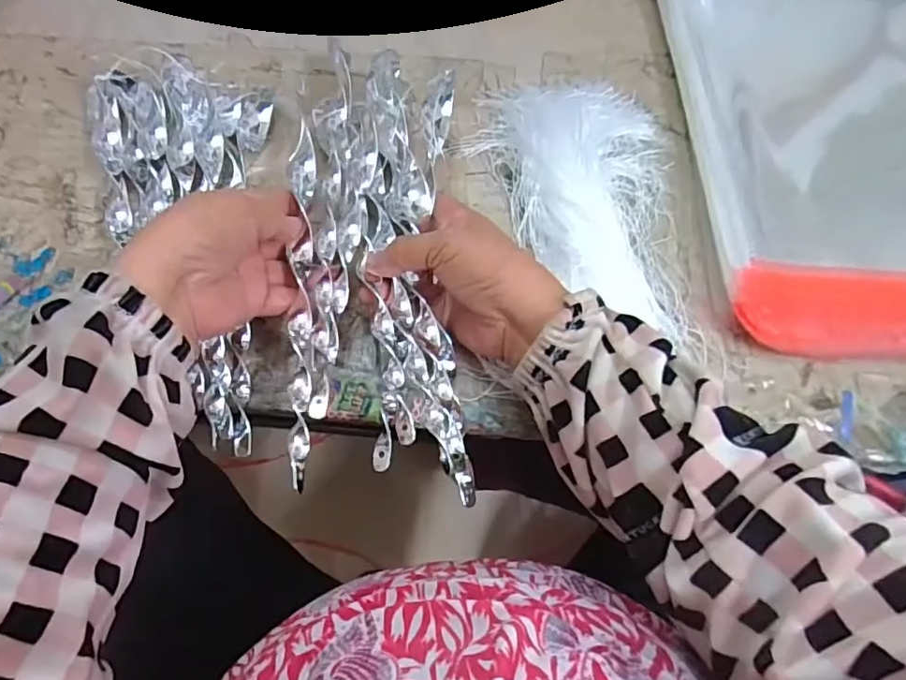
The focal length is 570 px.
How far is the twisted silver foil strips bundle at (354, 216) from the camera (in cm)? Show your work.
Endpoints: (334, 45), (471, 504)
Real span ≈ 32.0 cm
Span in the image = √((471 − 334)² + (504 − 45)²) = 479 px
Depth = focal length × real span / span in the image = 570 × 32.0 / 479 = 38.1 cm
